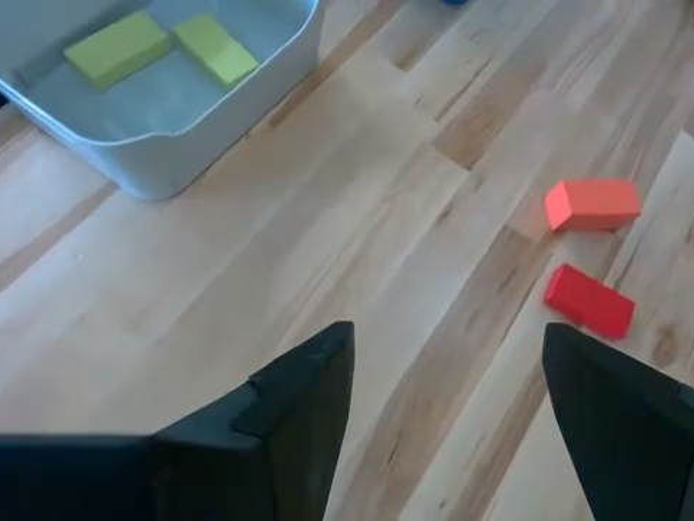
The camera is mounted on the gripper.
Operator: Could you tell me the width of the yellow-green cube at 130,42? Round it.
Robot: 3 cm
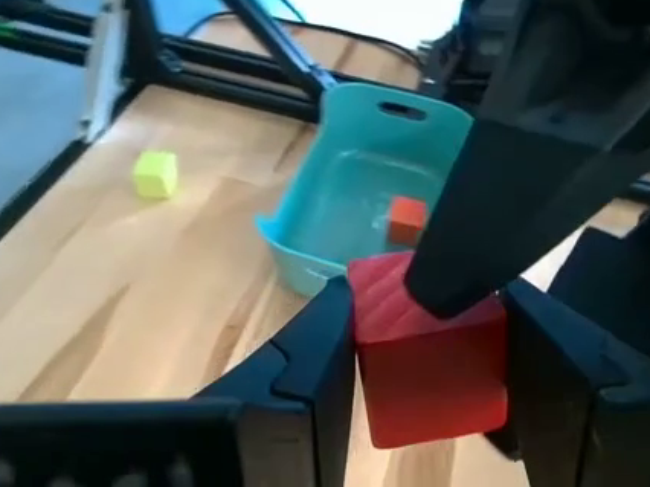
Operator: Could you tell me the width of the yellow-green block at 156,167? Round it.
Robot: 4 cm
